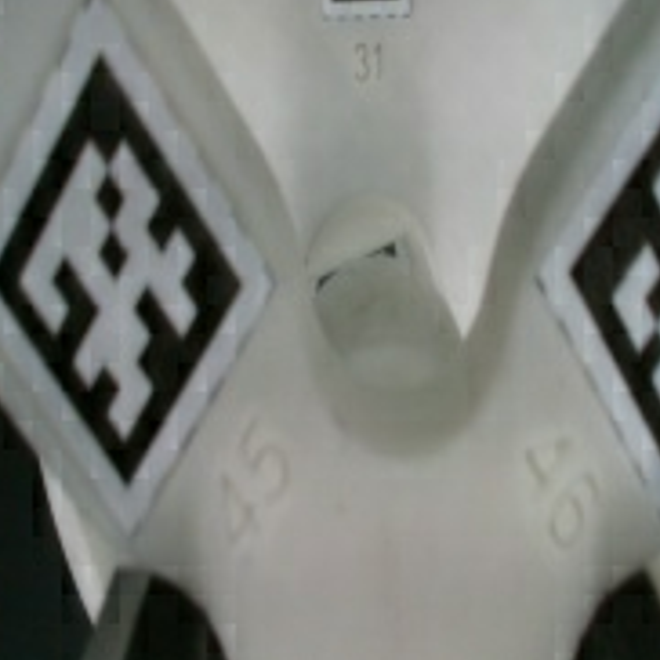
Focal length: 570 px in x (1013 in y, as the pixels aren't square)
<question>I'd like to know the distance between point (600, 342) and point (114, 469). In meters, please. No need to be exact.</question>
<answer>~0.06 m</answer>
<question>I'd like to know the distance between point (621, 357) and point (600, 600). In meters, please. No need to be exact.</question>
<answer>~0.02 m</answer>
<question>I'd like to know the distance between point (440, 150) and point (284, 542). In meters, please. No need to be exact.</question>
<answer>~0.12 m</answer>
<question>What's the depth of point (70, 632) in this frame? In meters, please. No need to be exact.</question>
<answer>It's 0.20 m away.</answer>
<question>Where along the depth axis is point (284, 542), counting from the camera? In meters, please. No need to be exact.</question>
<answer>0.07 m from the camera.</answer>
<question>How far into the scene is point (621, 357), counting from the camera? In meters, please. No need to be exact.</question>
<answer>Somewhere near 0.06 m.</answer>
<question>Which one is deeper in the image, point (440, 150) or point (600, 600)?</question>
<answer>Point (440, 150) is the more distant one.</answer>
